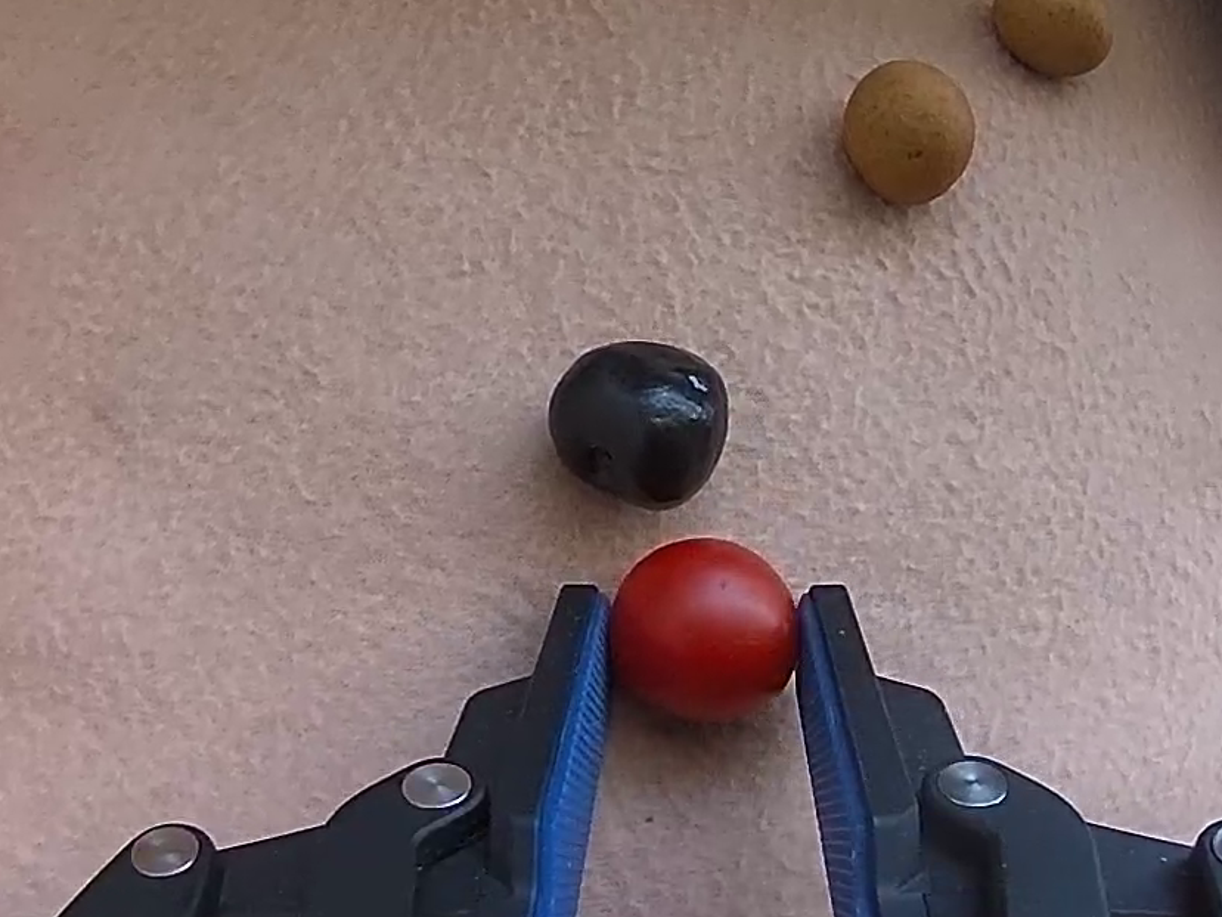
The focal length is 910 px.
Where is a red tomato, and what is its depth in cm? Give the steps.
Pixel: (701, 626)
Opposite edges: (608, 629), (794, 629)
Size in pixels = 794 - 608 = 186 px
Physical size: about 2.4 cm
Distance from the camera = focal length * physical size / size in pixels = 910 * 2.4 / 186 = 11.7 cm
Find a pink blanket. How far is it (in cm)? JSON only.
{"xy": [332, 61], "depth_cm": 14.2}
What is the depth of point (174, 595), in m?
0.10
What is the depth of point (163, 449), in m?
0.11
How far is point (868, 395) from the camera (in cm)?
15.1
